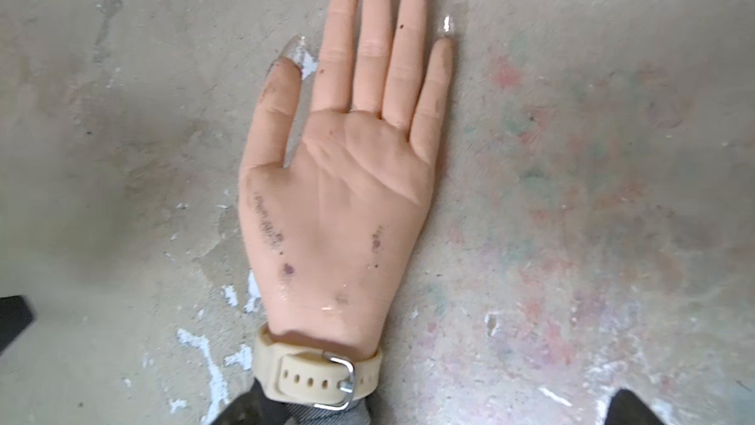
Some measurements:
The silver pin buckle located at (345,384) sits 0.090 m from the gripper's fingertips.
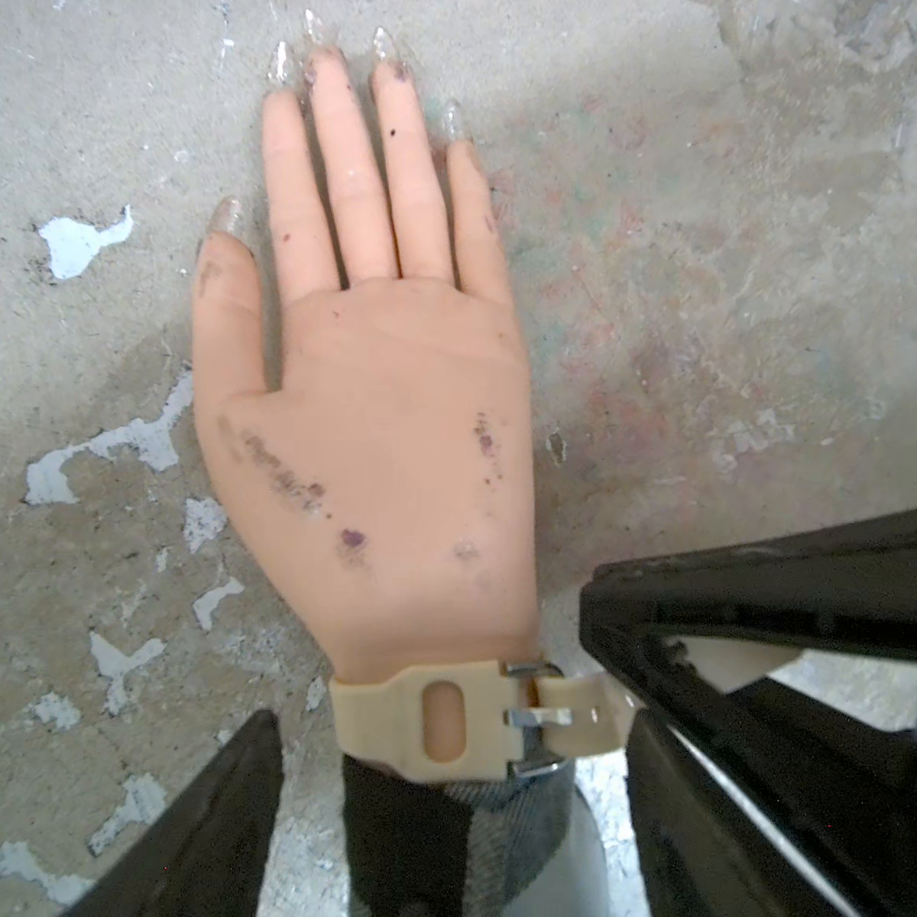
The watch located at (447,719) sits 0.009 m from the gripper's fingertips.
